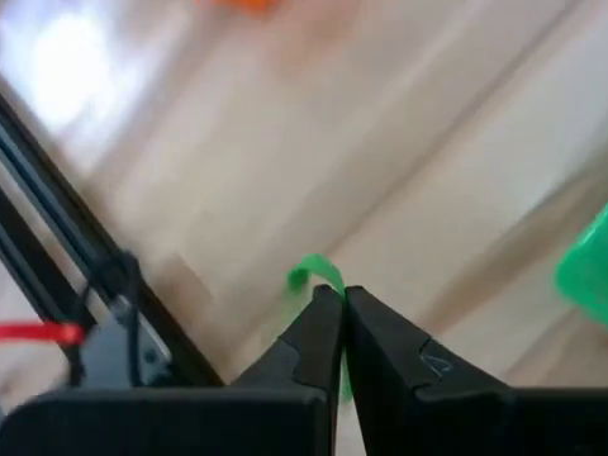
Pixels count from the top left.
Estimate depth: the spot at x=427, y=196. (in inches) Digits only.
8.5

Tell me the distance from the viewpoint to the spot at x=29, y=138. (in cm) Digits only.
31.7

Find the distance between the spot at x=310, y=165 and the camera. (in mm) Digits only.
239

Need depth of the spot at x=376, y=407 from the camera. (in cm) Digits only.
7.5

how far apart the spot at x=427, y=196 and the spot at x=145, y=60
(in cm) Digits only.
20.8

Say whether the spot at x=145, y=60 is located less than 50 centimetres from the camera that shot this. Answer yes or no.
yes

